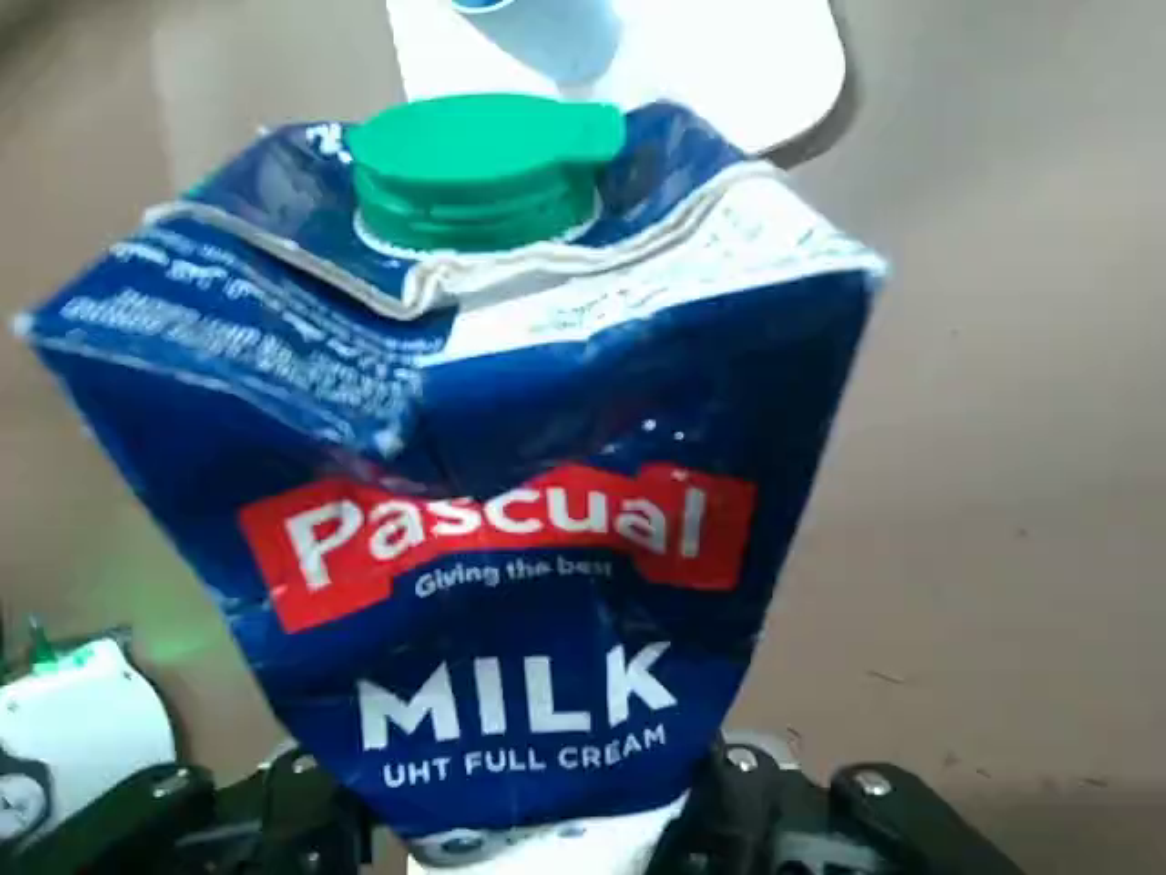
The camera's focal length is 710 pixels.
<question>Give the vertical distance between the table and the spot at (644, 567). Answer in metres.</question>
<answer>0.320 metres.</answer>
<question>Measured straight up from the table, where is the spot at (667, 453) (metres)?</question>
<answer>0.329 metres.</answer>
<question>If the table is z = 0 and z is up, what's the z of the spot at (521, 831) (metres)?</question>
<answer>0.307 metres.</answer>
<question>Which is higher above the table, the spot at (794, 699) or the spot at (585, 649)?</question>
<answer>The spot at (585, 649).</answer>
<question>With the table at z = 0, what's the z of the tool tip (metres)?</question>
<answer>0.257 metres.</answer>
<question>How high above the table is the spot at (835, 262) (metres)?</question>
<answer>0.334 metres.</answer>
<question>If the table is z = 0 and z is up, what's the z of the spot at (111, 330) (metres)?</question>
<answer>0.360 metres.</answer>
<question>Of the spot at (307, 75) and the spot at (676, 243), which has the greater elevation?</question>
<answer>The spot at (676, 243).</answer>
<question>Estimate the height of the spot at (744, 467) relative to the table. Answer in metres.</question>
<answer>0.325 metres.</answer>
